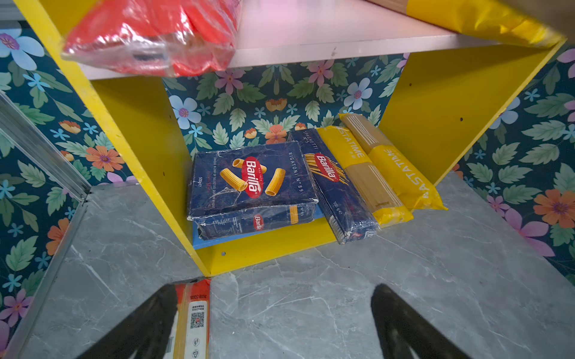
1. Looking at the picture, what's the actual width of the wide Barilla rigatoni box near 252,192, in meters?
0.196 meters.
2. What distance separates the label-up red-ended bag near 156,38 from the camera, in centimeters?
10.2 centimeters.
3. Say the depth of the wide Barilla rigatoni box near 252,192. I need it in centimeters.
32.3 centimeters.
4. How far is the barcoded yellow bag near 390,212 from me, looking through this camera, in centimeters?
33.9 centimeters.
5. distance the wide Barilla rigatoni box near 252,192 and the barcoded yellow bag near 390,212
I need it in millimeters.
235 millimeters.
